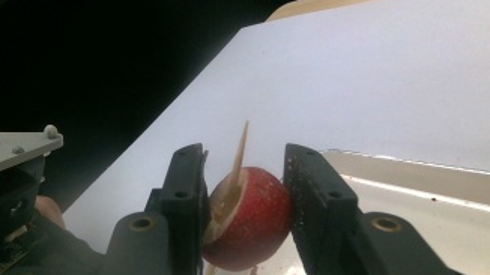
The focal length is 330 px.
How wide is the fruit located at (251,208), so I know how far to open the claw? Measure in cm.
2.3 cm.
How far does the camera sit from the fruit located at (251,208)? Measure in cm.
8.9 cm.
